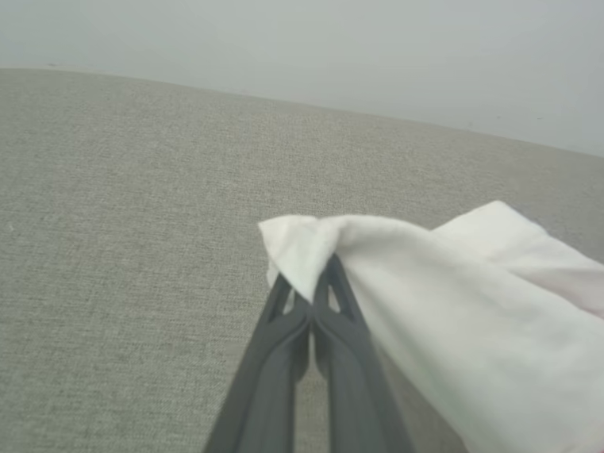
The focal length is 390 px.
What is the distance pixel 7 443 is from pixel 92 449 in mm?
31

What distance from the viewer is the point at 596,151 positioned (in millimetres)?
643

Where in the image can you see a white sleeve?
(455, 333)

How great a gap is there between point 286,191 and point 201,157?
0.238 ft

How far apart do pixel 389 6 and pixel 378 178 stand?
33.2 centimetres

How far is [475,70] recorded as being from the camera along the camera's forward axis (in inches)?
22.11

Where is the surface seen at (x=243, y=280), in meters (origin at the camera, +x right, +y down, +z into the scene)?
(-0.031, 0.029, 0.209)

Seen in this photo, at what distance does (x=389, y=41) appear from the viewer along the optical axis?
0.54m

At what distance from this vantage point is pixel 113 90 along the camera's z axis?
38.2 centimetres

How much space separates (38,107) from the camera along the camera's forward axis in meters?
0.33

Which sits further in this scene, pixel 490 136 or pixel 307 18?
pixel 307 18

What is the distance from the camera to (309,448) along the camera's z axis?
15.5 cm

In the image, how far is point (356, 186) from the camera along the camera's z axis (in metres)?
0.29

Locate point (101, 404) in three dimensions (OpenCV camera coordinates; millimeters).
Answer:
(-81, 72, 158)

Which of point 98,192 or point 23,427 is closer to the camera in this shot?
point 23,427

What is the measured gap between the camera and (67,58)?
0.56 m

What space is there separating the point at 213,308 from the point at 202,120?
213 mm

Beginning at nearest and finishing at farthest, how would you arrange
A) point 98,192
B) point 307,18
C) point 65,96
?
point 98,192, point 65,96, point 307,18
